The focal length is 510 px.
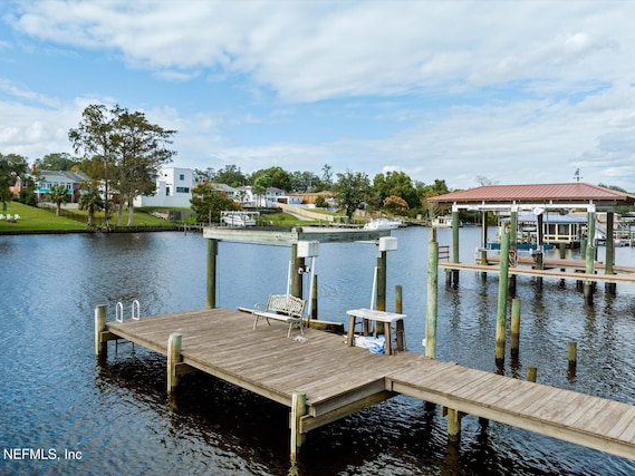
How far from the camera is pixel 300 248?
15.2 meters

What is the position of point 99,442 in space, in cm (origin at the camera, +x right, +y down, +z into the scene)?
(-465, 436, 1084)

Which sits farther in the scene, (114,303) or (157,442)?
(114,303)

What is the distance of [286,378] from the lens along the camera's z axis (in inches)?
433

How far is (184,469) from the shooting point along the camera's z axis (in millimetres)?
9764

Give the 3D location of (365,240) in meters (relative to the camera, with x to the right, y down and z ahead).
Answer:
(1.54, 0.07, 16.38)

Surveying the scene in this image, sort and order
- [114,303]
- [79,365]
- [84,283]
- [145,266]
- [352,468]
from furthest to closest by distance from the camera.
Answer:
[145,266]
[84,283]
[114,303]
[79,365]
[352,468]

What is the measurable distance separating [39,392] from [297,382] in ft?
24.9

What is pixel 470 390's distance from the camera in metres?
9.96

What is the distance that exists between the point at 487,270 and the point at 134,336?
842 inches

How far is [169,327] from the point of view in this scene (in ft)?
51.9

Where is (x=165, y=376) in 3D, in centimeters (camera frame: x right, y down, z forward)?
(-442, 403, 1480)

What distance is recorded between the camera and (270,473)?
9559 mm

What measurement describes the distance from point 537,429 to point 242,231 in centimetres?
1111

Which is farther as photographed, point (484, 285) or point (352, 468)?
point (484, 285)

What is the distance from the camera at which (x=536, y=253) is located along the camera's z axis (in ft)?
98.3

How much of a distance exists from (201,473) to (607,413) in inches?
295

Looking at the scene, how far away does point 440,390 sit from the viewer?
9.90 meters

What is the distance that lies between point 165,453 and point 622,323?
64.8 feet

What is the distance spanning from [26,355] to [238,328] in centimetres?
732

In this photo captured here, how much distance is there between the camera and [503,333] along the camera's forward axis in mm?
15823

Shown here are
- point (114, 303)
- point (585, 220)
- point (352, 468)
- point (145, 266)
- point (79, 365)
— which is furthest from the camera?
point (585, 220)
